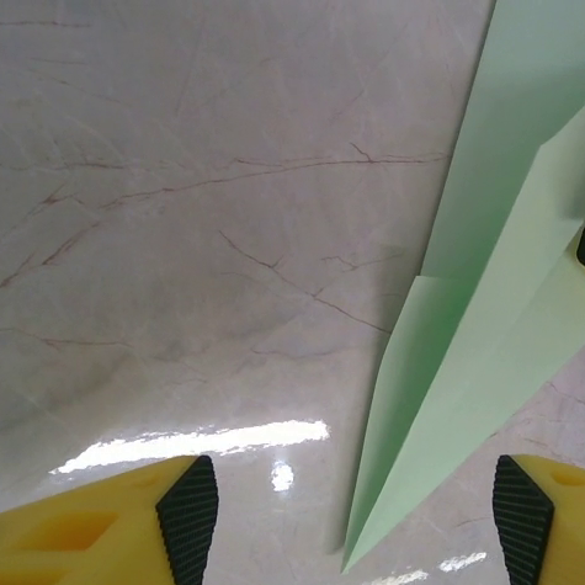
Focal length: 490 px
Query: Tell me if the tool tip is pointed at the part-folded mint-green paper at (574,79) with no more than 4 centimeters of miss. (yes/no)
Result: No.
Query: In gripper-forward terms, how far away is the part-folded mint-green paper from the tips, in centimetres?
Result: 11.5
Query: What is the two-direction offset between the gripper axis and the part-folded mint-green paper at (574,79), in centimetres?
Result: 7.7 right and 6.7 up
